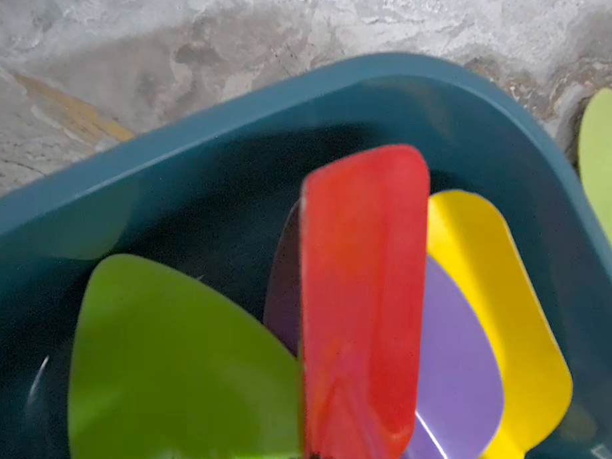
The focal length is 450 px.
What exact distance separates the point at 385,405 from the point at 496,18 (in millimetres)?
173

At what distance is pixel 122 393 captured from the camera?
0.354ft

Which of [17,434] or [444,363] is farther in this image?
[444,363]

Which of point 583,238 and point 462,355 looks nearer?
point 583,238

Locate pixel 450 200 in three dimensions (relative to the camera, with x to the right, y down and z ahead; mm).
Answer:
(42, -8, 131)

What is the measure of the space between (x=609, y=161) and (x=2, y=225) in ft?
0.78

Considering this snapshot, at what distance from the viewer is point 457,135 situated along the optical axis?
11.7 centimetres

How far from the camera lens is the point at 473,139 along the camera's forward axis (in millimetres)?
117

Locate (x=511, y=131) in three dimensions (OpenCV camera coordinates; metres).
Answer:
(0.051, -0.023, 0.110)

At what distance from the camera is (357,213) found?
0.10 m

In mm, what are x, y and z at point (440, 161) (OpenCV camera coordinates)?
(38, -18, 128)

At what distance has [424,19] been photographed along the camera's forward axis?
0.19 metres

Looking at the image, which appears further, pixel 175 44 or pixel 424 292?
pixel 175 44

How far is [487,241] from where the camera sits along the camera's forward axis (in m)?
0.13

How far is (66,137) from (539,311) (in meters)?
0.15

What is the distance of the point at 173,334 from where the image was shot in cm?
11.1

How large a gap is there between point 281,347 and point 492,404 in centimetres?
7.2

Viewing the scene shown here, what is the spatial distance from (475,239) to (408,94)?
49mm

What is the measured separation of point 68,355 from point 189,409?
4.0 centimetres

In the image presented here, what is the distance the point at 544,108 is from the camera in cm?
20.8

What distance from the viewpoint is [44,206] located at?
0.246ft
